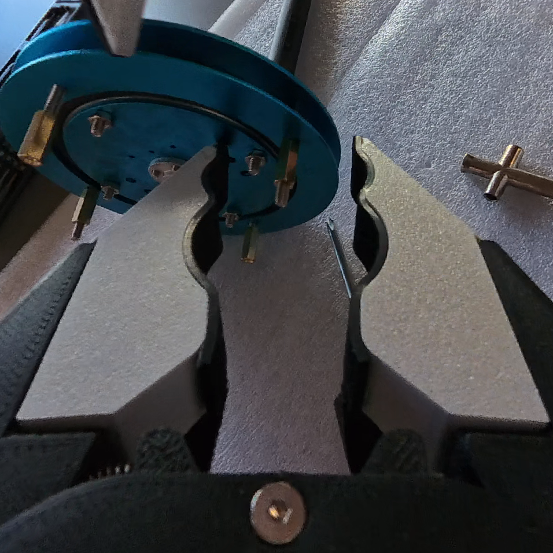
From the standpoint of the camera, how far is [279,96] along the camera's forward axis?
12.3 cm

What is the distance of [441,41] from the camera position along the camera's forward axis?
219 mm

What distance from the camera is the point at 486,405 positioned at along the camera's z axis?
68 mm

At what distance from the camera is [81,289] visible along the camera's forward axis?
86mm

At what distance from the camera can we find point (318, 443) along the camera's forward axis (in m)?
0.182

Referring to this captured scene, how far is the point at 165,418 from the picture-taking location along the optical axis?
7.4 centimetres

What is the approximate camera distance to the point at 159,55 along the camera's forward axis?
0.110 metres
